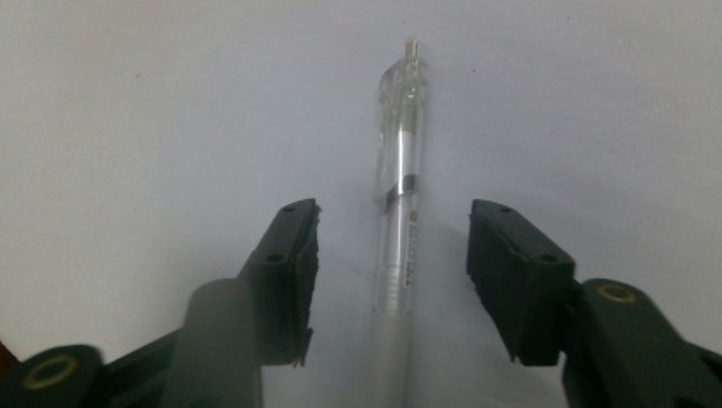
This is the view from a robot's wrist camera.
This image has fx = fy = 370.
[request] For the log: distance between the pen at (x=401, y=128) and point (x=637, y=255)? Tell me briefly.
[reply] Roughly 86 mm in a straight line.
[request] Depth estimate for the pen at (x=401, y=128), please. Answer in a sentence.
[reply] That's 131 mm.
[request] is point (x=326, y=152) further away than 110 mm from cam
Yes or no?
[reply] yes
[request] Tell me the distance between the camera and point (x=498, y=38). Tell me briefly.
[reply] Roughly 139 mm from the viewpoint.
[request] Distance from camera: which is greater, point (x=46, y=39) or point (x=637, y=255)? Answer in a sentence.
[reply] That's point (x=46, y=39).
